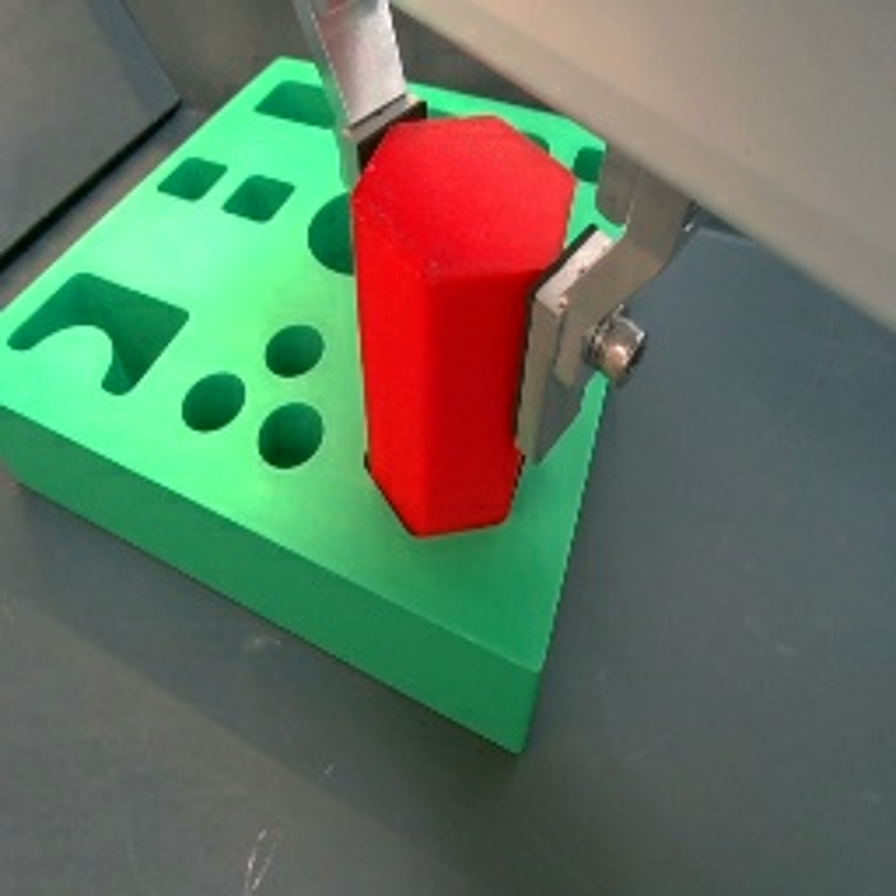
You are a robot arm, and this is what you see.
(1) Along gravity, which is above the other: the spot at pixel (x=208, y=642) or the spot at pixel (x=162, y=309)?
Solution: It's the spot at pixel (x=162, y=309).
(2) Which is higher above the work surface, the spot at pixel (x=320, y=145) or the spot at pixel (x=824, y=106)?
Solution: It's the spot at pixel (x=824, y=106).
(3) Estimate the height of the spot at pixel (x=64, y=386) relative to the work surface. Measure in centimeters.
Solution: Its height is 4.8 cm.
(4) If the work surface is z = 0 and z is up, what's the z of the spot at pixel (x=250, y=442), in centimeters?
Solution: Its height is 4.8 cm.
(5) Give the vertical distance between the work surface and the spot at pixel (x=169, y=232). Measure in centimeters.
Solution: It's 4.9 cm up.
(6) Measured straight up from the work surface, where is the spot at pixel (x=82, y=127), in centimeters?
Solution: Its height is 2.0 cm.
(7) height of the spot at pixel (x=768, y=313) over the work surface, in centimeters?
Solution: It's 0.0 cm up.
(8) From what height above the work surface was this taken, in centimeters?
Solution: The camera is at 18.5 cm.
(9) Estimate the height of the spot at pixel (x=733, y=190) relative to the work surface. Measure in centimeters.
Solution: It's 14.9 cm up.
